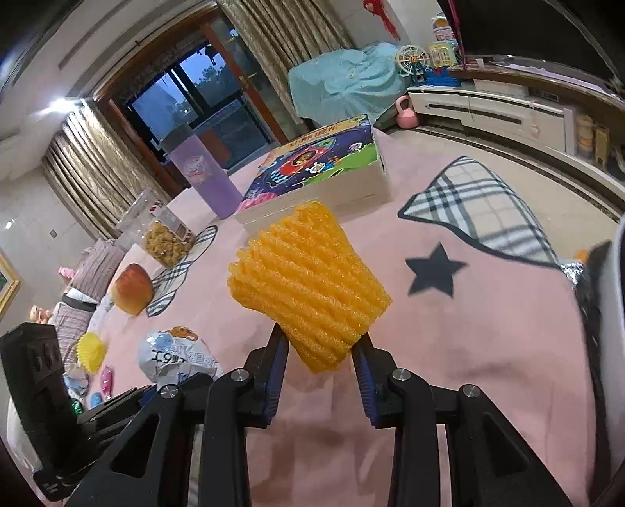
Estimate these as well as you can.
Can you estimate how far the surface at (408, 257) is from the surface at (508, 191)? About 0.124 meters.
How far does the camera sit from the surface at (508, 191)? About 0.160 meters.
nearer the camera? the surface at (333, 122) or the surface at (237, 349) The surface at (237, 349).
